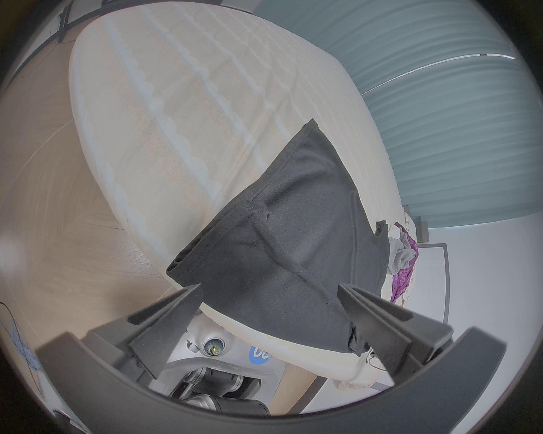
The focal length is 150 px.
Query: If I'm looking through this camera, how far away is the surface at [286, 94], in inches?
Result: 9.1 in.
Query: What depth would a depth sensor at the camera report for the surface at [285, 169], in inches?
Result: 7.9 in.
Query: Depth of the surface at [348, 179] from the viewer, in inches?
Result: 12.3 in.
